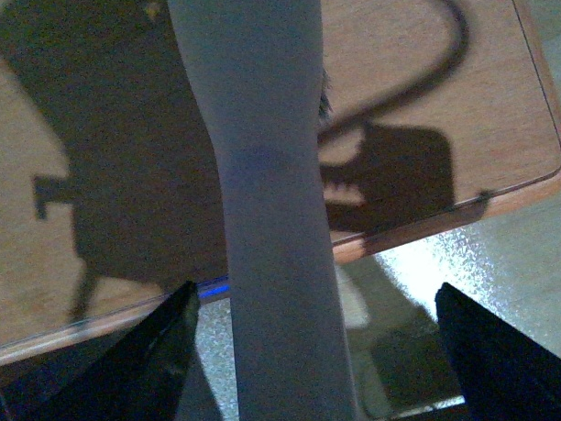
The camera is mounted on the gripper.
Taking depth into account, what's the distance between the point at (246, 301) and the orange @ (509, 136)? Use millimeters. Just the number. Not in the image.
Find the pale handle and give the pixel. (277, 220)
